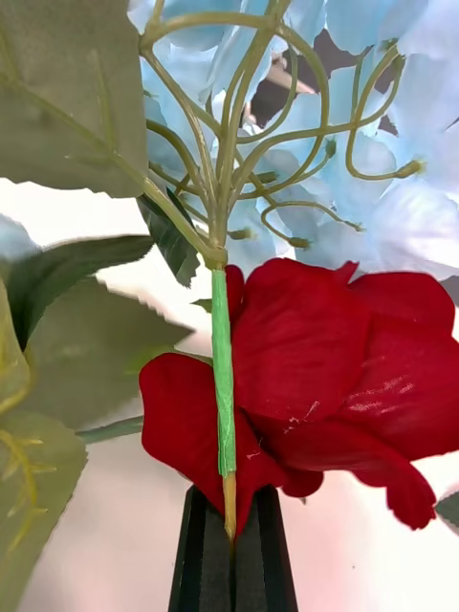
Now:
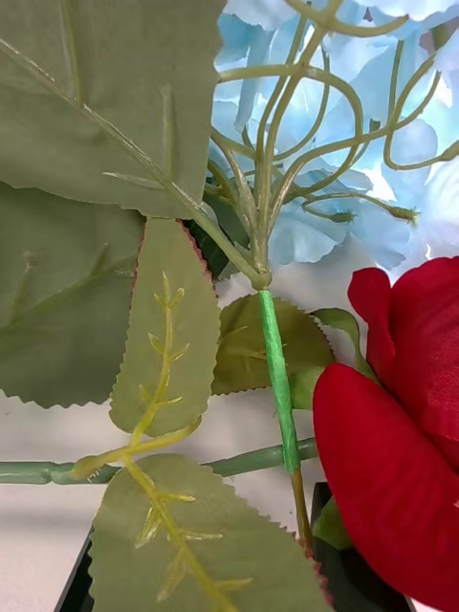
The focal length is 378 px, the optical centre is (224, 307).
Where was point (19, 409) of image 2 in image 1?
out of view
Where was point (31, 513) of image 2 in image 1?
out of view
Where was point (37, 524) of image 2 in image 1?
out of view
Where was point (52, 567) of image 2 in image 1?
out of view
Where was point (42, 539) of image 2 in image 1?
out of view
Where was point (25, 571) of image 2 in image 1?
out of view
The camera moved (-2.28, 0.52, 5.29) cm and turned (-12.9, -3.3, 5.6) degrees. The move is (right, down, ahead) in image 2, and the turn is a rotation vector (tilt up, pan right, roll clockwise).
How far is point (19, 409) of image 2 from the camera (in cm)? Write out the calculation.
In image 1: out of view, so can't triangulate
Depth by eye: about 12.7 cm
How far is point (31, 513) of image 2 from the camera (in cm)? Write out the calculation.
In image 1: out of view, so can't triangulate
Depth by eye: about 11.6 cm
